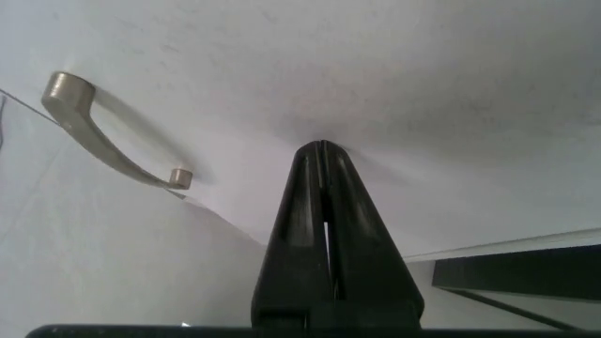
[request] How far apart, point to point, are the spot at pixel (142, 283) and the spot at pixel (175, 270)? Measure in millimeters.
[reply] 97 millimeters
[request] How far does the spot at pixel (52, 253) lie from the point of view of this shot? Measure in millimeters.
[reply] 881 millimeters
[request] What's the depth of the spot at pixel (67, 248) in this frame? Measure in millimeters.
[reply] 883 millimeters
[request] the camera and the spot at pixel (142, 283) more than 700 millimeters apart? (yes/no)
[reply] yes
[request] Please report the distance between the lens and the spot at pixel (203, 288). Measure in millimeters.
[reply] 848 millimeters
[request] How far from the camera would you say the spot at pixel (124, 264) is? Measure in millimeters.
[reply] 868 millimeters
